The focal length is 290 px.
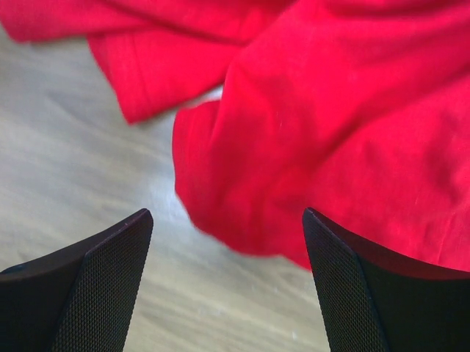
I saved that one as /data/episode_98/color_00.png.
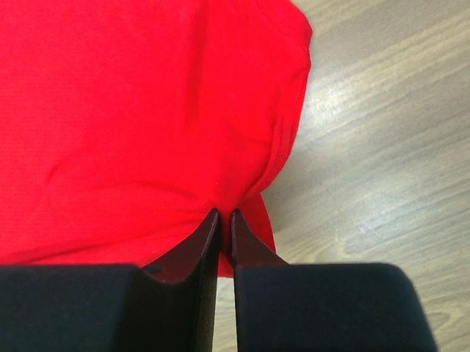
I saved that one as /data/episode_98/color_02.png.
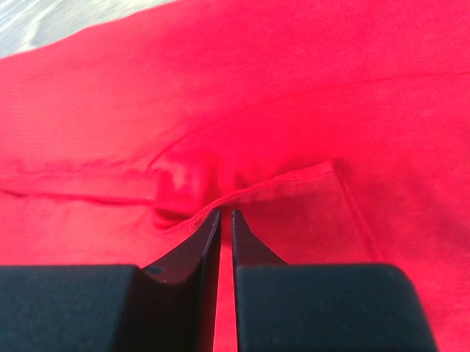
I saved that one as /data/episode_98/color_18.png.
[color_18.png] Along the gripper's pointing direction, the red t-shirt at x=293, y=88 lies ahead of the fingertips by 4.6cm.
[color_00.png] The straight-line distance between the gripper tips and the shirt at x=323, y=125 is 7.2cm.
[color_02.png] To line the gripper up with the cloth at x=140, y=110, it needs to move 7.2cm to the left.
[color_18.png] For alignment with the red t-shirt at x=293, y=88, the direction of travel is right.
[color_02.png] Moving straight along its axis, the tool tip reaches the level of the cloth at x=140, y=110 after 11.4cm.
